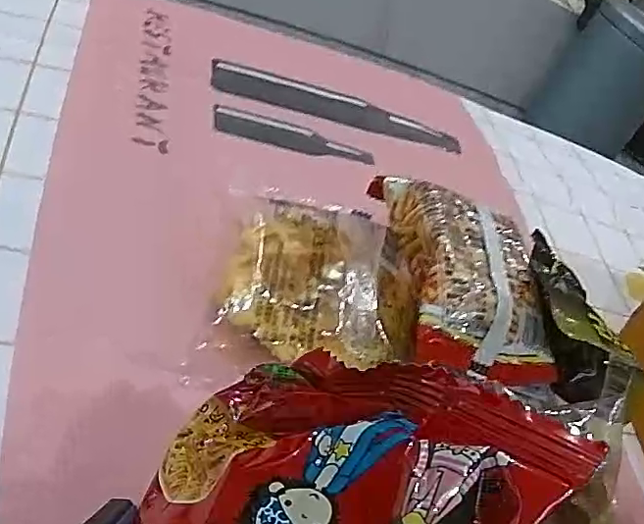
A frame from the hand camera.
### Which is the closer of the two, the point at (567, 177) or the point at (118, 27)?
The point at (118, 27).

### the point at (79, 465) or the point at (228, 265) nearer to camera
The point at (79, 465).

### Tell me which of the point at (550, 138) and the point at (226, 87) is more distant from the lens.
The point at (550, 138).

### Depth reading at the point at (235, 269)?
~285mm.

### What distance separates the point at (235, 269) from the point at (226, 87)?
~170mm.

